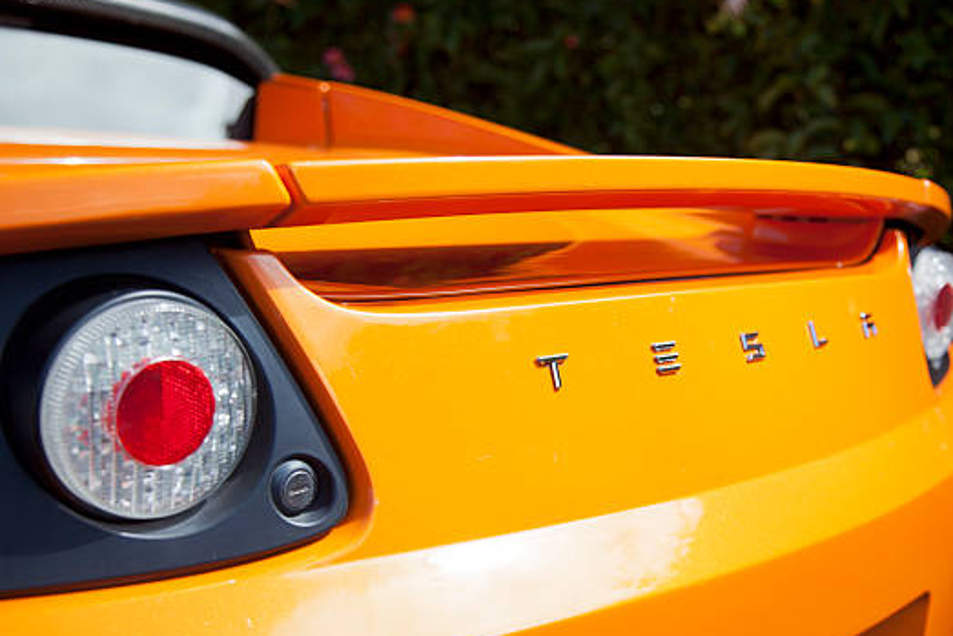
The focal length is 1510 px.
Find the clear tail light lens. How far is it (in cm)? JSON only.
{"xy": [146, 407], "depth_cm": 90.6}
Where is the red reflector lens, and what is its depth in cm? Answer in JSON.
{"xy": [164, 412], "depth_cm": 91.1}
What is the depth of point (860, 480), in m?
1.194
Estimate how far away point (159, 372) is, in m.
0.908
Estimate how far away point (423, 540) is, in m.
0.964
